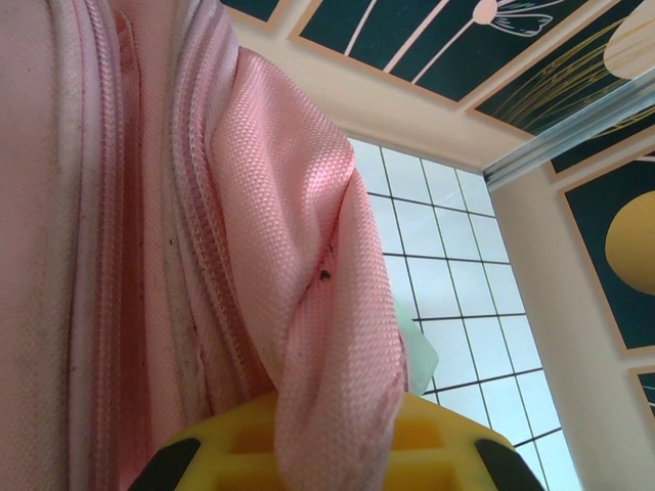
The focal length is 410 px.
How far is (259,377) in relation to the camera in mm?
93

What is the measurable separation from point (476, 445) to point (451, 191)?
0.753 metres

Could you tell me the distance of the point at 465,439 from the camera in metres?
0.064

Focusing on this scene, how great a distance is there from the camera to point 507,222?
0.887 m

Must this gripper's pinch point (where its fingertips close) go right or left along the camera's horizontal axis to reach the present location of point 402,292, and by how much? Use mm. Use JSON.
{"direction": "right", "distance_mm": 112}

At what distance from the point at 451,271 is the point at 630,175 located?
1.223ft

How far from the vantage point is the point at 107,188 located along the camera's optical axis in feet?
0.394

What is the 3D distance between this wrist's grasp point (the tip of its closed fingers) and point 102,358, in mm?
63

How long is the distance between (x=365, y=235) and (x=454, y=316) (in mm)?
600

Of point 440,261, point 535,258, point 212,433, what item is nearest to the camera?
point 212,433

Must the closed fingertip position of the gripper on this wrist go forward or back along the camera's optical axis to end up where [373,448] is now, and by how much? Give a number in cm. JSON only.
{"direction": "back", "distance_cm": 3.3}

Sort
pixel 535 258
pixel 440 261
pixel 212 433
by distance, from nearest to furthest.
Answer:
1. pixel 212 433
2. pixel 440 261
3. pixel 535 258

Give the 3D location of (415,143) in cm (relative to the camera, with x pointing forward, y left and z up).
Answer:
(74.6, -16.5, 19.2)

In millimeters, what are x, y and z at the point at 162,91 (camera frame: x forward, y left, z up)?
(117, 47, 45)

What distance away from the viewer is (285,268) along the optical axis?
0.278ft

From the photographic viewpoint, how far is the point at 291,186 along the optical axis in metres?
0.096

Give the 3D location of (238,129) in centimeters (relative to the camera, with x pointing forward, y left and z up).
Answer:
(10.2, 2.2, 3.0)

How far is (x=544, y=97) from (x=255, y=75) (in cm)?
73.5

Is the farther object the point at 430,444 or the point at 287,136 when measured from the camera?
the point at 287,136

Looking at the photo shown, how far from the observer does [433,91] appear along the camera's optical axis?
630mm

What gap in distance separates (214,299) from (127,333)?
0.034 m

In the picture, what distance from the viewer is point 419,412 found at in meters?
0.073

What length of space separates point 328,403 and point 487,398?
63.8 cm

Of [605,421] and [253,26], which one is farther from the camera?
[605,421]

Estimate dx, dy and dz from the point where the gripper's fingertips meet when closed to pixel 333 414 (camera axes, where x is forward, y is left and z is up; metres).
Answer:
(-0.029, 0.000, 0.007)

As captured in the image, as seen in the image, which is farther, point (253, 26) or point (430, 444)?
point (253, 26)

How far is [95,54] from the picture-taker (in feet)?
0.429
